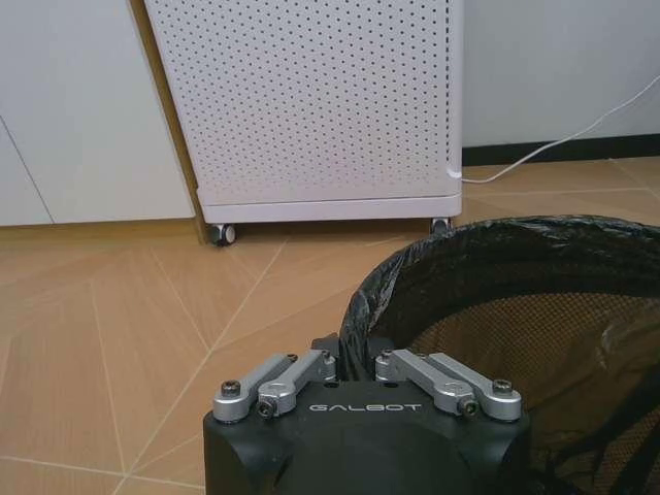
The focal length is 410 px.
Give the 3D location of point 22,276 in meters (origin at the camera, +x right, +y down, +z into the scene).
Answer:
(-0.711, 0.058, 0.922)

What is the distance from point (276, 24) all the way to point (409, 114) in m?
0.27

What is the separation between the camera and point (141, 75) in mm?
763

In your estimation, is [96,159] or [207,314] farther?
[96,159]

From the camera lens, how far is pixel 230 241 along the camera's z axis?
3.020 feet

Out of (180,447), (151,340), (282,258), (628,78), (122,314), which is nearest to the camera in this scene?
(180,447)

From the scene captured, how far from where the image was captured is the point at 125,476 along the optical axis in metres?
0.44

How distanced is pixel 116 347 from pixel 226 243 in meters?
0.34

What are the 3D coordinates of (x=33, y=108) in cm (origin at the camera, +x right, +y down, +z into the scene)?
(-62.9, -30.1, 84.7)

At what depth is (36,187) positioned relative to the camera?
953mm

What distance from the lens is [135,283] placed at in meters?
0.82

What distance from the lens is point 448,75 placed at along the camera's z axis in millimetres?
657

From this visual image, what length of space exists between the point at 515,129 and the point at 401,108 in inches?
22.87

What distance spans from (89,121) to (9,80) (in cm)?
17.8

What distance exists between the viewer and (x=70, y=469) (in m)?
0.46

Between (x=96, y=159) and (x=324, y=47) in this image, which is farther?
(x=96, y=159)

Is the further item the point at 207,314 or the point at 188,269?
the point at 188,269

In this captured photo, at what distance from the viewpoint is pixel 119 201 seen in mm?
921

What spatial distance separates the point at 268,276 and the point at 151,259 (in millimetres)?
322

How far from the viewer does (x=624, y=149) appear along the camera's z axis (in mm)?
1069

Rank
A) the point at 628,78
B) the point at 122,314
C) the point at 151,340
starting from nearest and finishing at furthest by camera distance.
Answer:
the point at 151,340, the point at 122,314, the point at 628,78

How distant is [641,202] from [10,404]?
3.826ft

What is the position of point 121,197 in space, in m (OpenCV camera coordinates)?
(-0.478, -0.123, 0.915)
